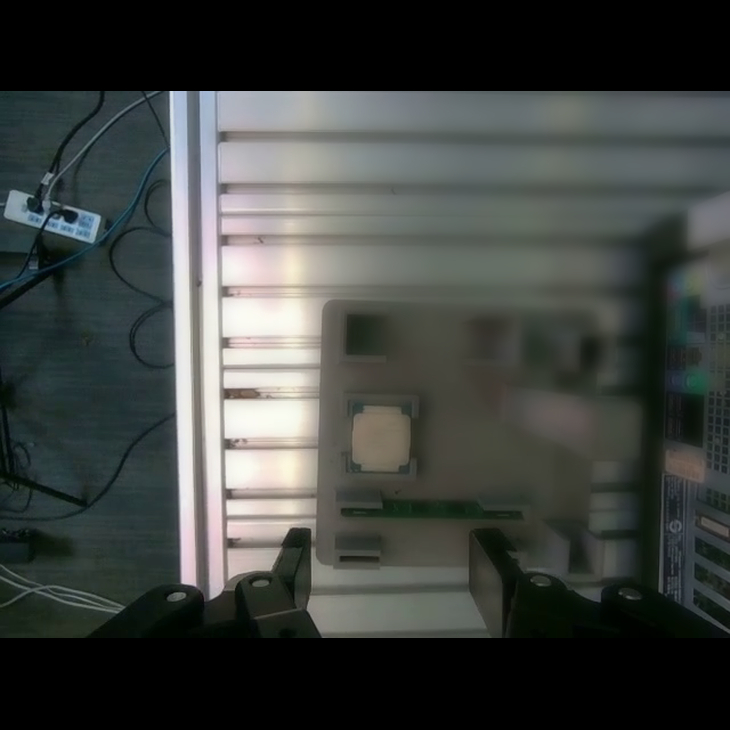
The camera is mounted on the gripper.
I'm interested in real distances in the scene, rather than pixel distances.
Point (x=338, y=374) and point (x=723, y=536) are 296 millimeters apart.
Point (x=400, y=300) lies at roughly 354 millimeters from the camera.
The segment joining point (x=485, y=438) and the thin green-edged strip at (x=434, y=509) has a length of 69 millimeters.
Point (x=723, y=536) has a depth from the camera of 312 millimeters.
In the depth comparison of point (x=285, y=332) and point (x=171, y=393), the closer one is point (x=285, y=332).
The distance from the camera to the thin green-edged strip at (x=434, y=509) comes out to 340 millimeters.
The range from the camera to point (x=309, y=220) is 350 millimeters.
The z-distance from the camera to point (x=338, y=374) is 348 millimeters.
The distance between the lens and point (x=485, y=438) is 354 millimeters.
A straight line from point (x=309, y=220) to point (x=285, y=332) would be 89 millimeters long.
